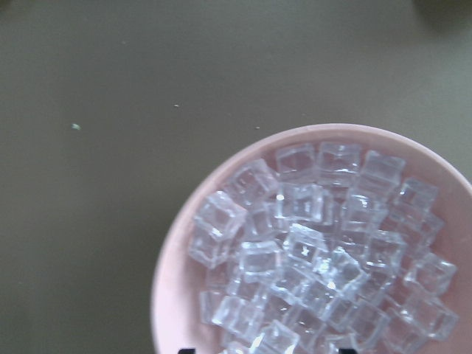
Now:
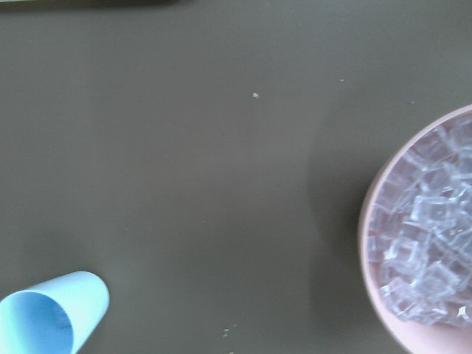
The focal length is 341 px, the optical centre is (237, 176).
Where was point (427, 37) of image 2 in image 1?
[269, 52]
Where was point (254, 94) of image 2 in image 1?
[75, 125]
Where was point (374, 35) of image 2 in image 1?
[210, 52]
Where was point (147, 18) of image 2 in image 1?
out of view
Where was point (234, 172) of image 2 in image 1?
[57, 220]
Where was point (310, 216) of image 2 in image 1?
[152, 266]
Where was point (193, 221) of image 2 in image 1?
[11, 284]
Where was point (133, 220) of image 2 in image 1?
out of view
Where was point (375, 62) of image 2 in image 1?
[214, 82]
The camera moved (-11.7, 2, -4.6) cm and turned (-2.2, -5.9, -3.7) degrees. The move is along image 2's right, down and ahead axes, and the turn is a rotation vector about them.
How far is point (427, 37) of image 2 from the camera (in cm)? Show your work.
Same point in image 1: (269, 52)
Lens distortion: small
With the camera's turn undone = (269, 52) rotated by (2.2, 5.9, 3.7) degrees = (314, 38)
Shift in x = 314 − 427 = -113 px
Pixels from centre = 314 − 237 = 77 px
Depth = (focal length × move right − pixels from centre × move ahead) / shift = (341 × (-11.7) − 77 × (-4.6)) / (-113) = (-3989.7 − (-354.2)) / (-113) = -3635.5 / (-113) = 32.2 cm
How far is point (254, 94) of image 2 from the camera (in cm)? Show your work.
Same point in image 1: (75, 125)
Lens distortion: small
With the camera's turn undone = (75, 125) rotated by (2.2, 5.9, 3.7) degrees = (119, 105)
Shift in x = 119 − 254 = -135 px
Pixels from centre = 119 − 237 = -118 px
Depth = (focal length × move right − pixels from centre × move ahead) / shift = (341 × (-11.7) − (-118) × (-4.6)) / (-135) = (-3989.7 − 542.8) / (-135) = -4532.5 / (-135) = 33.6 cm
